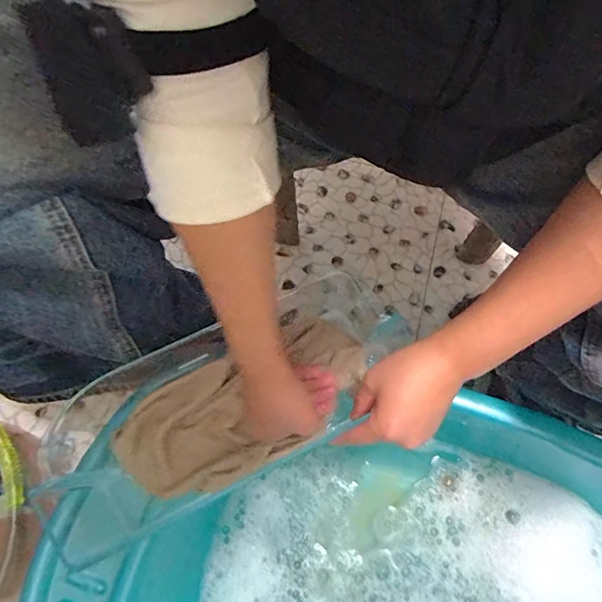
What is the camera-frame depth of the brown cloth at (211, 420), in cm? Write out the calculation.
Opposite edges: (130, 475), (359, 341)
Real size parallel to the image plane ≈ 25.6 cm
Apparent size = √((359 − 130)² + (475 − 341)²) = 265 px
Focal length ≈ 450 px
Distance from the camera = focal length × real size / apparent size = 450 × 25.6 / 265 = 43.5 cm
